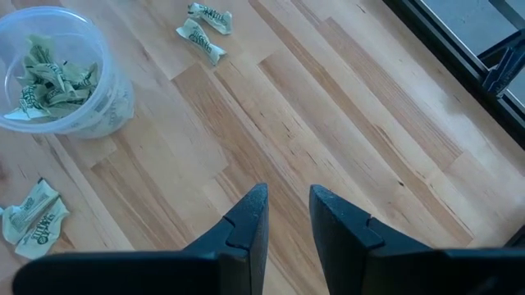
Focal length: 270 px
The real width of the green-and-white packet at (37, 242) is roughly 0.024m.
